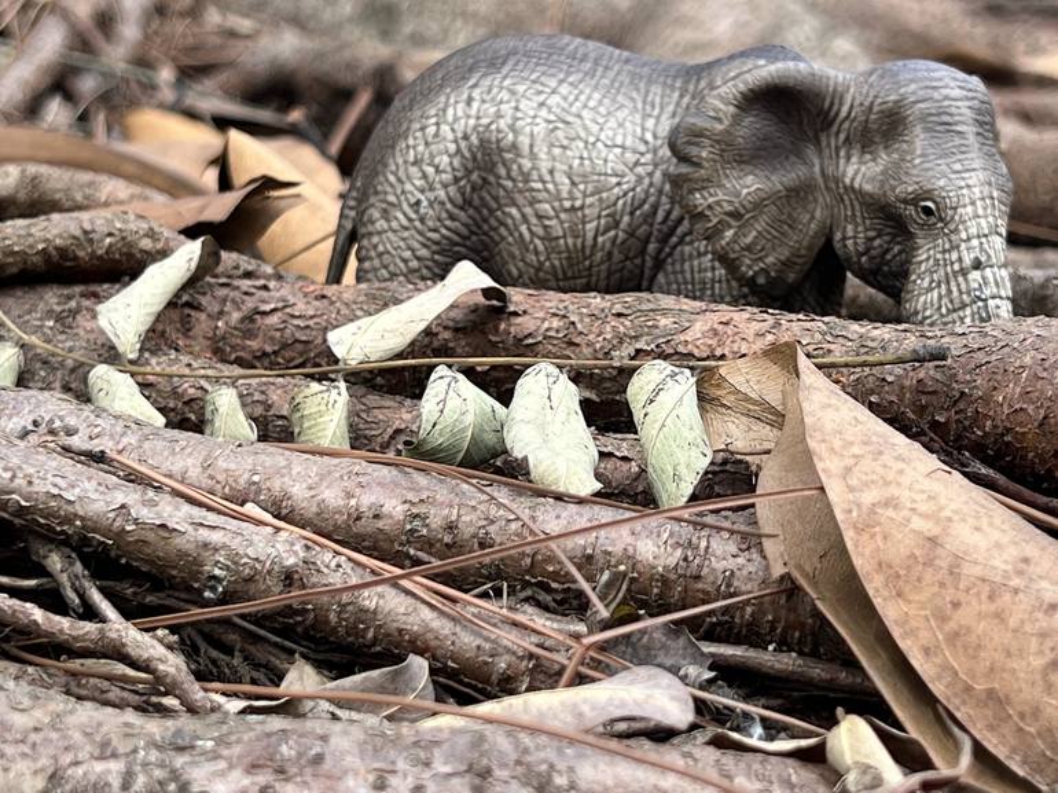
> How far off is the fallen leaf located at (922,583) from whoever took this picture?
Maybe 11.8 inches.
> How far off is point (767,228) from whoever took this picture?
Maybe 17.0 inches.
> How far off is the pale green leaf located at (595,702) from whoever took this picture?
Maybe 11.5 inches.
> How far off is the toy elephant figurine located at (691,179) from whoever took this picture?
Maybe 16.9 inches.
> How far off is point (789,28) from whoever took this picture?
Maybe 26.6 inches.
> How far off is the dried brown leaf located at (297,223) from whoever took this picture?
Maybe 19.7 inches.
